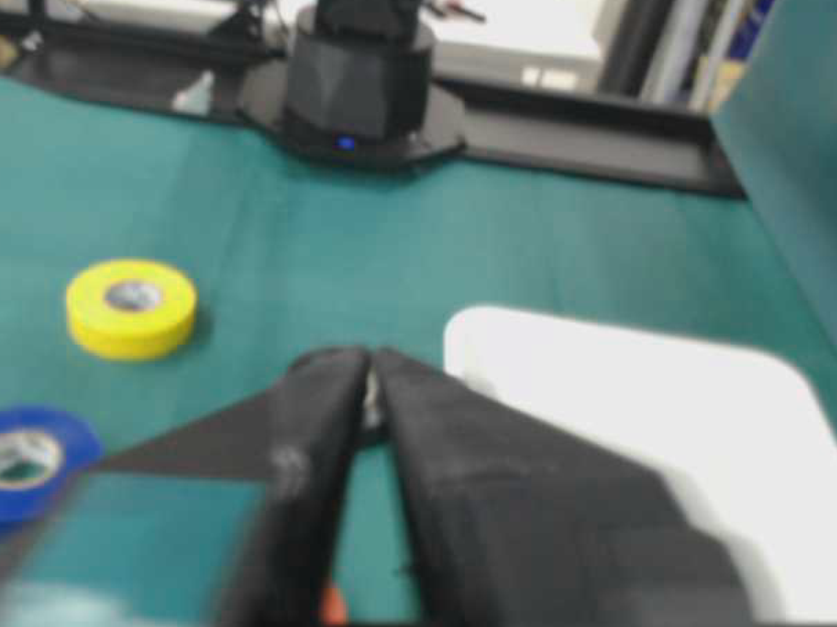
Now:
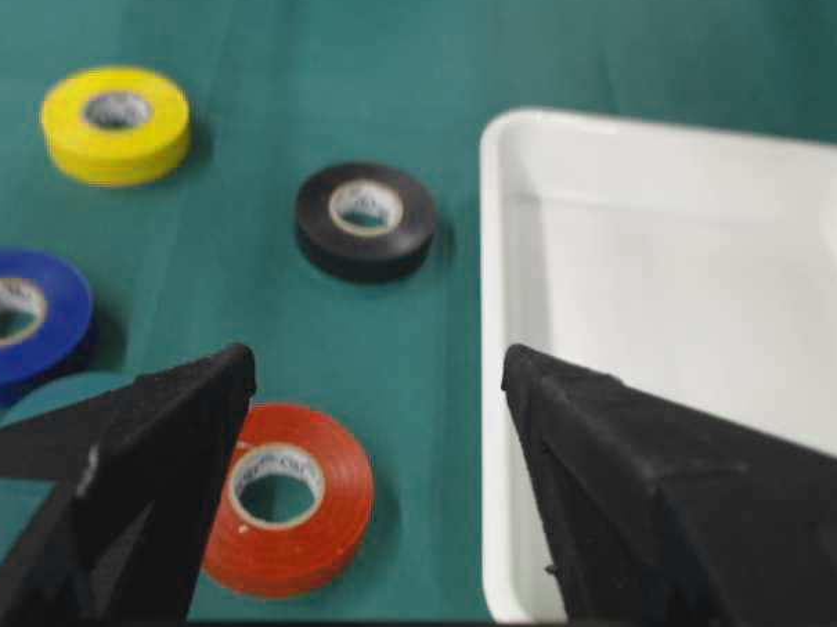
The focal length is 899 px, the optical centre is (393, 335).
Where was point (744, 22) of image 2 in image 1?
[673, 245]
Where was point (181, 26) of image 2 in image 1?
[189, 232]
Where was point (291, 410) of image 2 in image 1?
hidden
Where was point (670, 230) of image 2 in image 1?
[612, 412]
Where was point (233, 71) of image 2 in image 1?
[232, 269]
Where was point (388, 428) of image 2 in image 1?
[362, 573]
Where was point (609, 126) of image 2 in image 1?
[556, 321]
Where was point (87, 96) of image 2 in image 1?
[109, 281]
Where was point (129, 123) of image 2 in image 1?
[141, 306]
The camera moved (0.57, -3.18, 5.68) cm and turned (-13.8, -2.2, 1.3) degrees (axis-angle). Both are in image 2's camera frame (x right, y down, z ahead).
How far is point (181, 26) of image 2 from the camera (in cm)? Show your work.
Same point in image 1: (189, 232)
Lens distortion: small
With the camera's turn undone = (189, 232) rotated by (13.8, 2.2, -1.3) degrees = (209, 8)
Shift in x = 209 - 181 = 28 px
Pixels from centre = 209 - 393 = -184 px
Depth = (focal length * move right - pixels from centre * move ahead) / shift = (899 * 0.57 - (-184) * 5.68) / 28 = (512.43 - (-1045.12)) / 28 = 1557.55 / 28 = 55.6 cm
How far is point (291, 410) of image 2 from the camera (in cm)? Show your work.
Same point in image 1: hidden, so can't triangulate
Depth: about 36.7 cm
